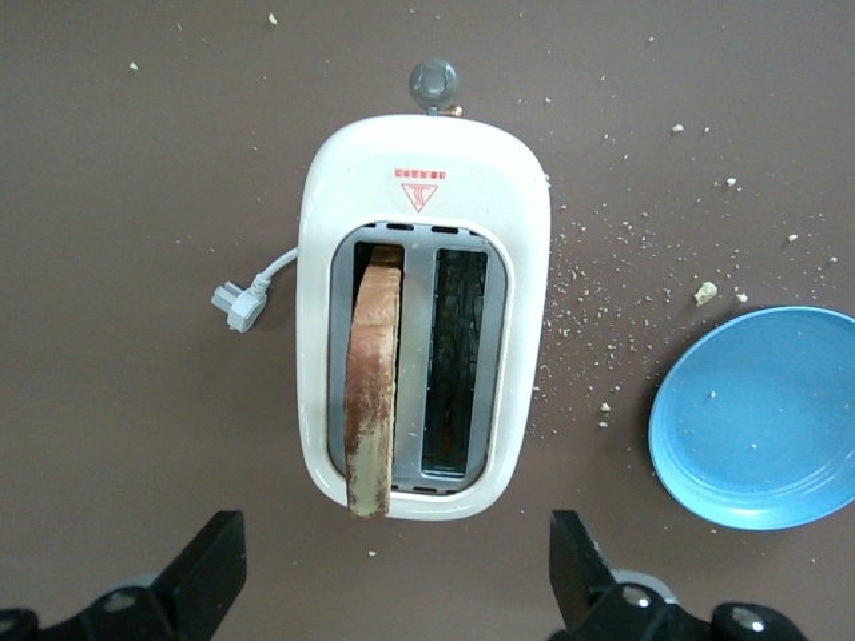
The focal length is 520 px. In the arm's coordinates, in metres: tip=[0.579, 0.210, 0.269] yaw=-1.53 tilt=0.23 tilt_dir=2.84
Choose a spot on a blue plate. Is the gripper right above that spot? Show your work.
Blue plate: at (752, 419)
Spot straight below the gripper: (429, 378)
Offset right in the picture ≈ 0.258 m
Offset up in the picture ≈ -0.101 m
Picture right, in the arm's axes = (cos(yaw), sin(yaw)) = (cos(-1.53), sin(-1.53)) = (0.041, -0.999)
Picture up, in the arm's axes = (-sin(yaw), cos(yaw)) = (0.999, 0.041)
Move = offset right × picture right + offset up × picture up = 0.258 × (0.041, -0.999) + (-0.101) × (0.999, 0.041) = (-0.090, -0.262) m
Goal = tip + move = (0.579, 0.210) + (-0.090, -0.262) = (0.489, -0.052) m
Distance to move = √((-0.090)² + (-0.262)²) = 0.277 m
Lined up (within 0.02 m)? 0.277 ≥ 0.02, so no
